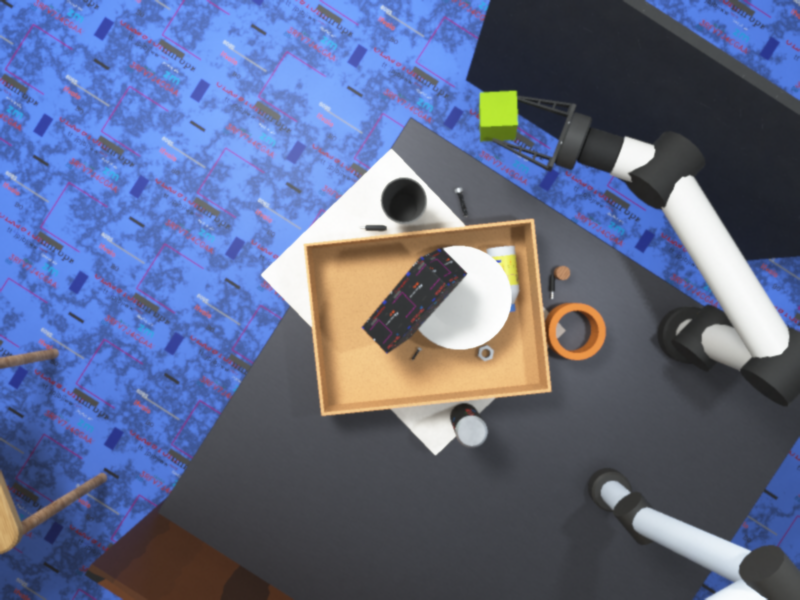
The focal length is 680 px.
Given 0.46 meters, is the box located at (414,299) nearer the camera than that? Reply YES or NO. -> NO
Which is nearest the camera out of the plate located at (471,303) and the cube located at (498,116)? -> cube
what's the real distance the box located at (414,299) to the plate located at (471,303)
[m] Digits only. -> 0.17
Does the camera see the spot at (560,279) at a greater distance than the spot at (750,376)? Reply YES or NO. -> YES
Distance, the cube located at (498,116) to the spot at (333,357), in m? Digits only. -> 0.52
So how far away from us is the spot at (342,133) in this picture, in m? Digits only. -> 1.92
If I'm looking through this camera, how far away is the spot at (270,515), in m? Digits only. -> 1.26
